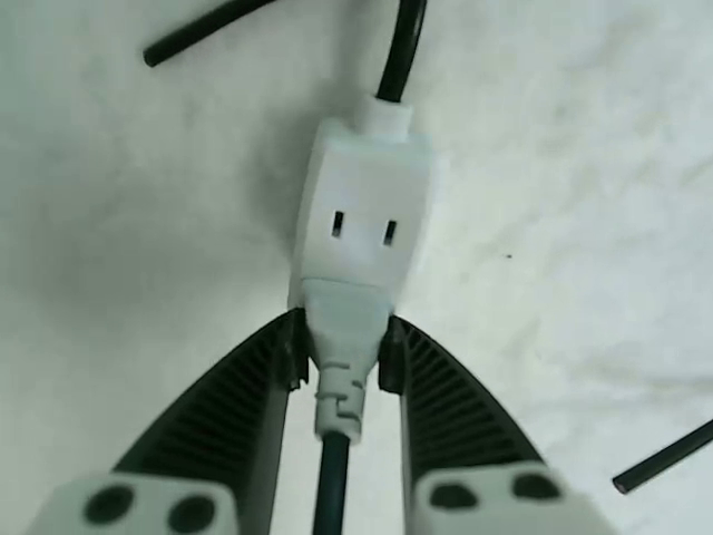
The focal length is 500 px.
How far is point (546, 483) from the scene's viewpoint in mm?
78

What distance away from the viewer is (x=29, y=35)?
12.6cm

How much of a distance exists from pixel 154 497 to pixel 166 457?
12 millimetres

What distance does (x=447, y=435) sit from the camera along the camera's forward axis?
3.63 inches

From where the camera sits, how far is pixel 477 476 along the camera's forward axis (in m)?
0.080

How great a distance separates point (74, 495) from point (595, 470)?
0.660ft

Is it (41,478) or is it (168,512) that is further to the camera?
(41,478)

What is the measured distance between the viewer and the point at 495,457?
8.6 centimetres

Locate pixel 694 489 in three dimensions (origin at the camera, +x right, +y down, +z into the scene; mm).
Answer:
(139, 94, 213)

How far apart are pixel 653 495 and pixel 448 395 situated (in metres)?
0.172

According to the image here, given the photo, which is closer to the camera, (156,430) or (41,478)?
(156,430)

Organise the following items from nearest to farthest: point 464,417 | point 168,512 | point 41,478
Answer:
point 168,512 → point 464,417 → point 41,478

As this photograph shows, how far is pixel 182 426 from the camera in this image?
0.299 ft

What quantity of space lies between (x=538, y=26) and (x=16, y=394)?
22.3 cm

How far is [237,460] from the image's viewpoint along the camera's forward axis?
0.086 metres

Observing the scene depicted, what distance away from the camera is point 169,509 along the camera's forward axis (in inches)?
2.81

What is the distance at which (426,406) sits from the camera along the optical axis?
3.93 inches

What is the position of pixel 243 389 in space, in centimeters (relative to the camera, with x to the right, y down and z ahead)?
(-2.5, 2.5, 10.2)

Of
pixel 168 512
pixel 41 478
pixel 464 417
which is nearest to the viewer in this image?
pixel 168 512

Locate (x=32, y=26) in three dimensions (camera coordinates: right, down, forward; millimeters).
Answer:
(-83, -60, 125)

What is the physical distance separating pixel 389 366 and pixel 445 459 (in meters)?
0.037
